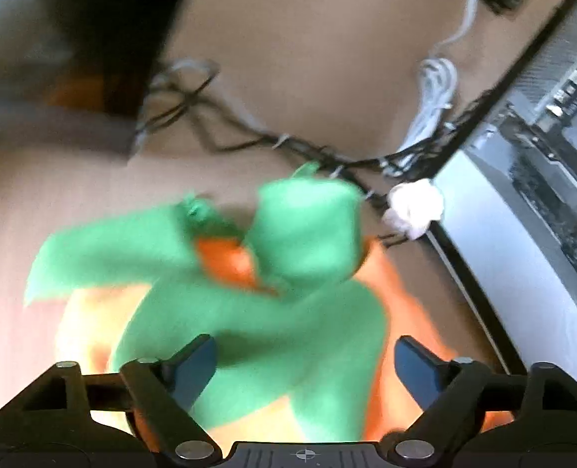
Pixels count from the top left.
From the look of it, pixel (549, 261) is 30.7 cm from the camera.
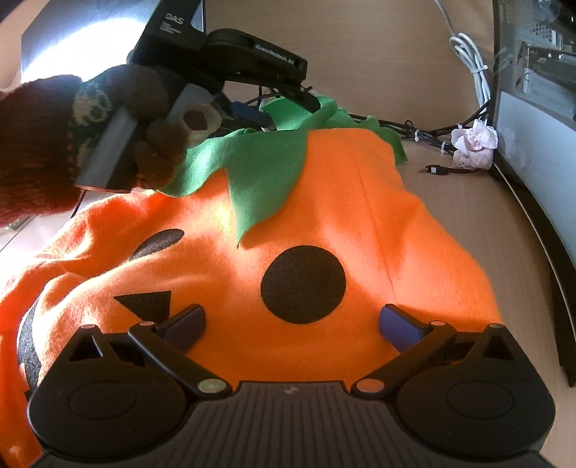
From the look of it, pixel (440, 345) is 7.6 cm from the camera.
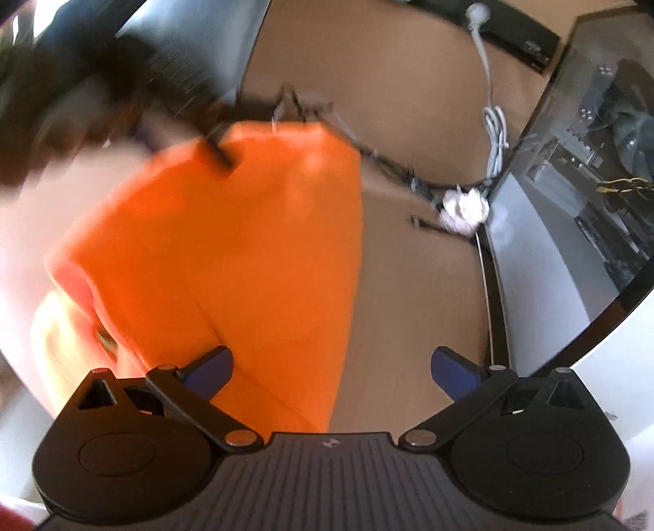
From the look of it, pixel (348, 97) is 46.4 cm from the camera.
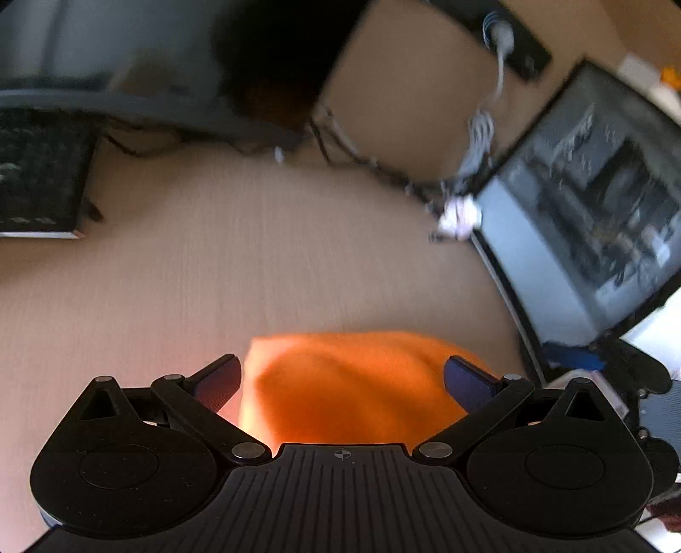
From the look of it, pixel (263, 162) is 39.0 cm from the camera.
